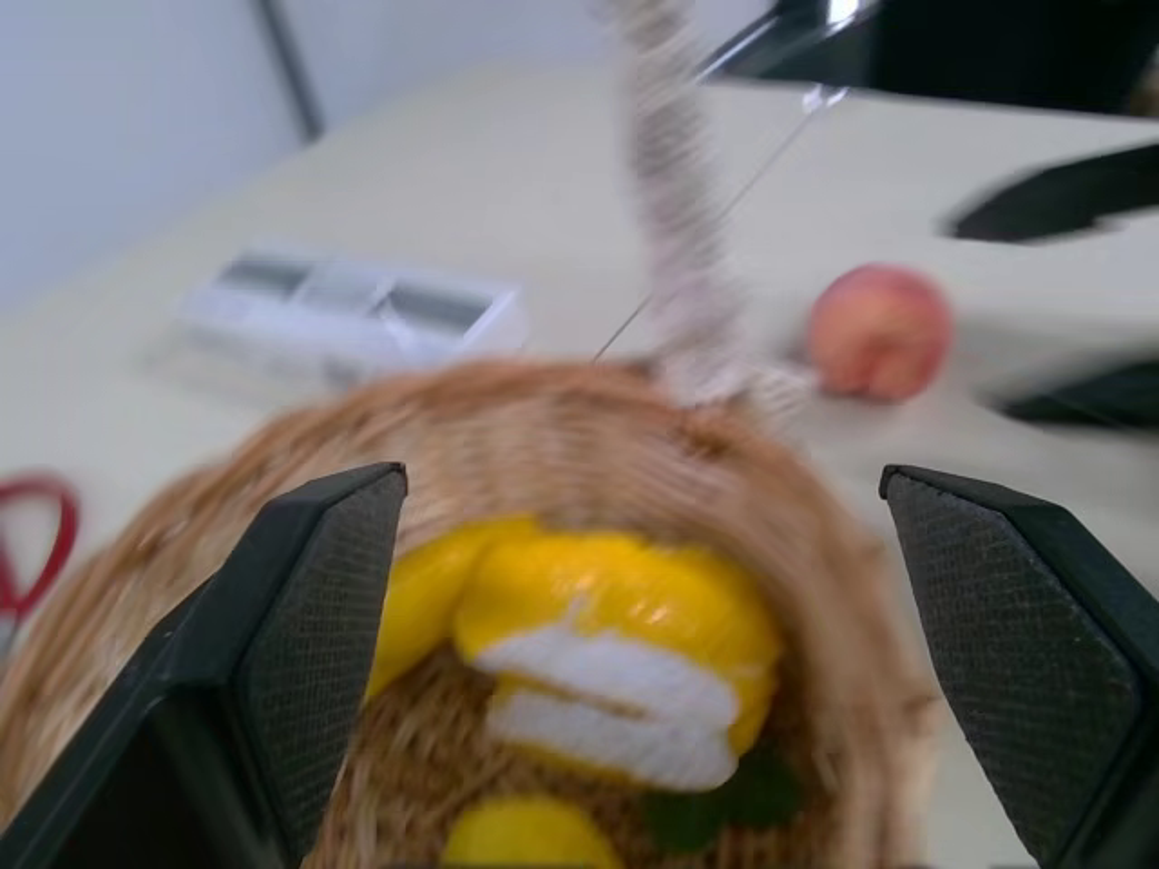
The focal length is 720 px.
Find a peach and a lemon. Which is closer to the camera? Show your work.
Peach: at (882, 321), depth ≈ 29.4 cm
Lemon: at (513, 831), depth ≈ 16.6 cm
Compare the depths: 16.6 < 29.4
Answer: lemon
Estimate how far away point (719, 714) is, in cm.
18.3
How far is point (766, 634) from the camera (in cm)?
19.0
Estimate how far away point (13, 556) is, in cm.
32.7
